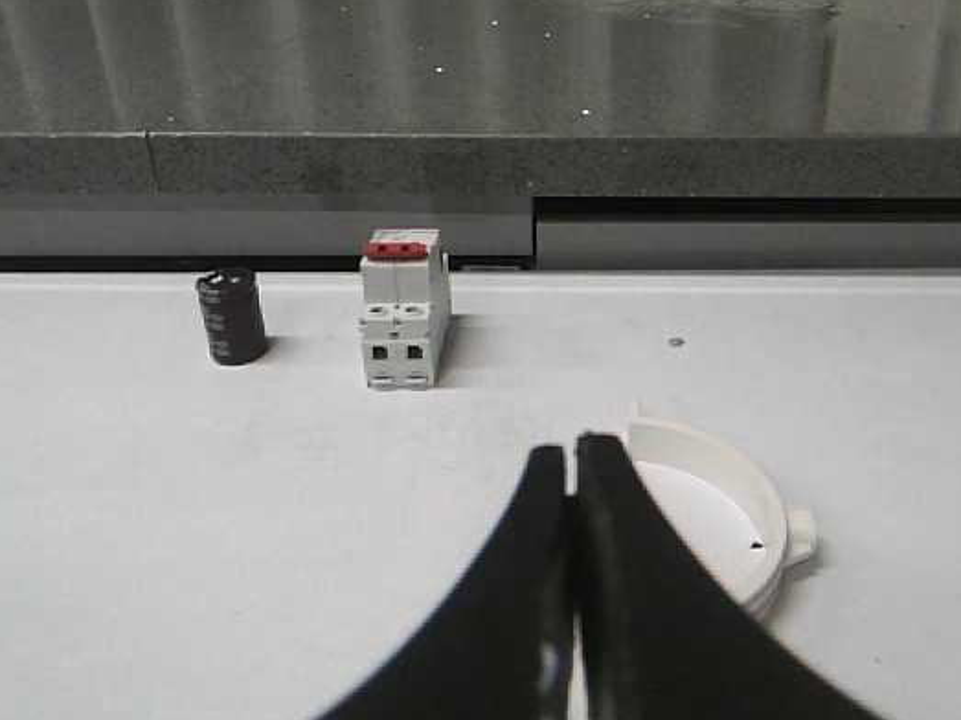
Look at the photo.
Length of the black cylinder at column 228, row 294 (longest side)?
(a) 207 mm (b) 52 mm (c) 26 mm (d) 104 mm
(b)
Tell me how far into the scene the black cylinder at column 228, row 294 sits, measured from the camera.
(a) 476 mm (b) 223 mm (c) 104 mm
(a)
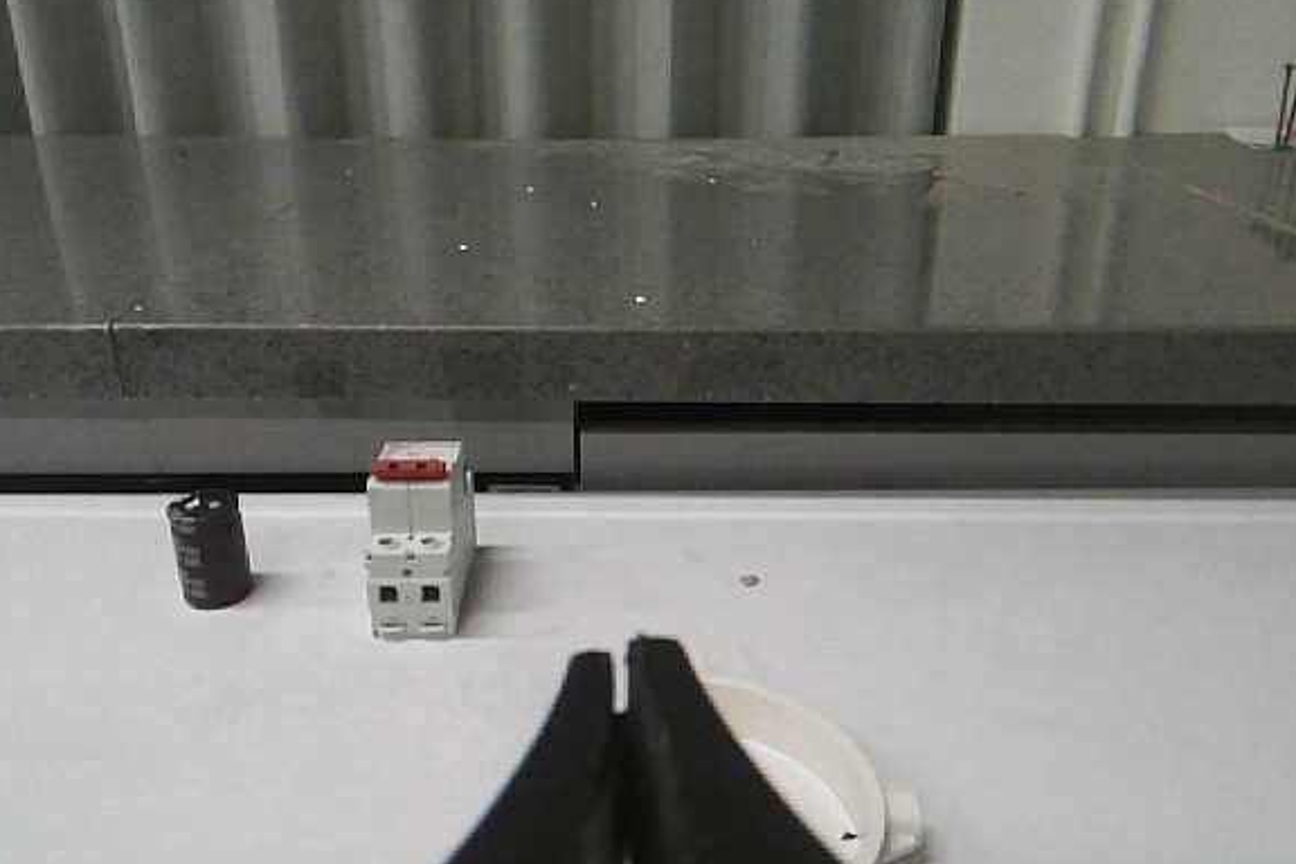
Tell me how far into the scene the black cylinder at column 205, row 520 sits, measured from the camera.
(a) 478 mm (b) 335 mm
(a)
